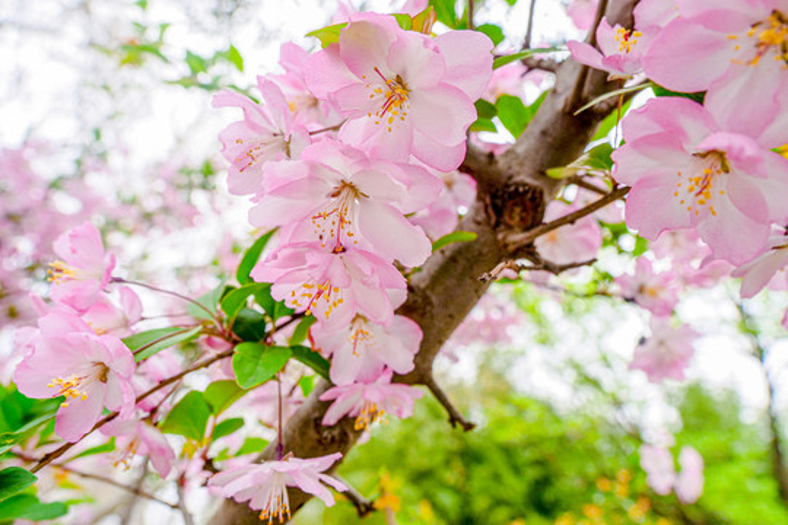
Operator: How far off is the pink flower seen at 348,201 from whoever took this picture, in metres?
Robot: Approximately 0.161 m
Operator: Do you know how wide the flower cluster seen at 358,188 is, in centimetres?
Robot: Approximately 5.7 cm
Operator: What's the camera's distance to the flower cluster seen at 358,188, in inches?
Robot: Approximately 6.1 in
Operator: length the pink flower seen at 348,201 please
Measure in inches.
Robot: Approximately 1.6 in
